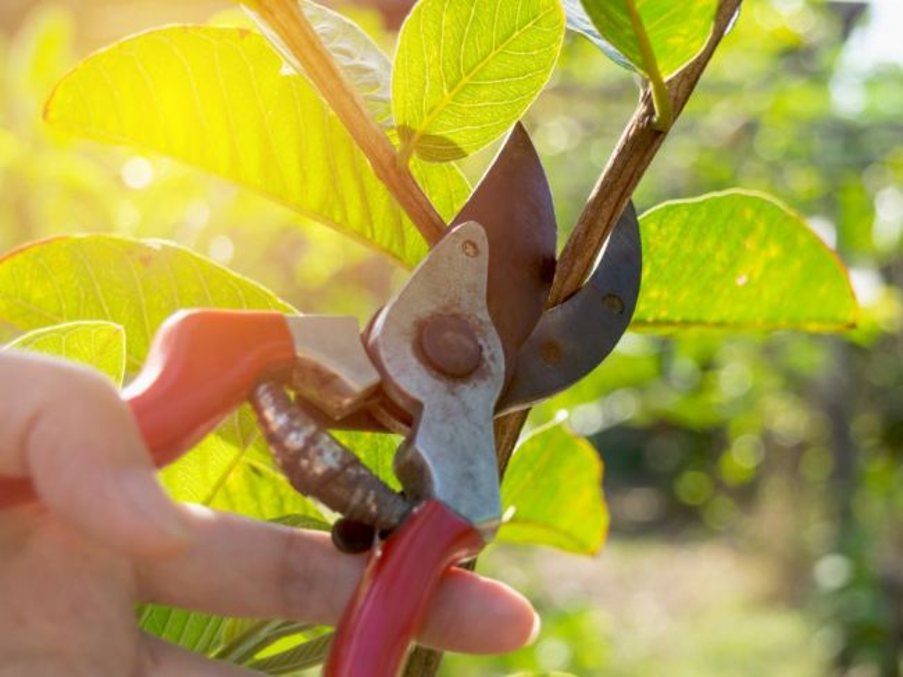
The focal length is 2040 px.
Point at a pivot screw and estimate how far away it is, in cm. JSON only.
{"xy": [450, 345], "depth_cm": 38.8}
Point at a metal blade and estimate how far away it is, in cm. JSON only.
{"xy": [514, 239], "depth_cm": 40.3}
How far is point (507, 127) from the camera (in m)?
0.40
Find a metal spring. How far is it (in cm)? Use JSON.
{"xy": [324, 463], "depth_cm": 34.9}
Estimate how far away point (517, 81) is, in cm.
39.8
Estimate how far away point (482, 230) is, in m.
0.39
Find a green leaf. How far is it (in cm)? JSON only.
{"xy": [245, 127], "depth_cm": 41.9}
